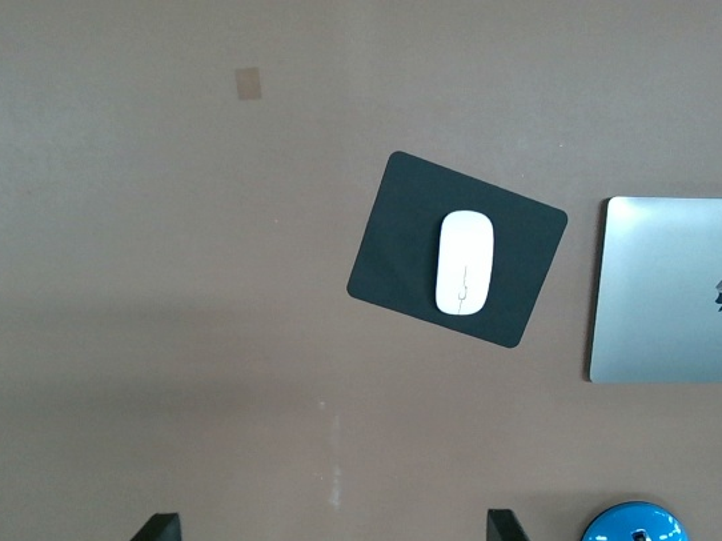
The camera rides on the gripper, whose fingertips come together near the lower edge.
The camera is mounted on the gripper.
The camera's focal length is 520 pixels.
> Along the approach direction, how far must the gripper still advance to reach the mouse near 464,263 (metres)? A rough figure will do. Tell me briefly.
I'd say 0.40 metres.
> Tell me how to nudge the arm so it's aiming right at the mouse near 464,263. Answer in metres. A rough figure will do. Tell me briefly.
Shift 0.11 metres to the right and 0.09 metres up.
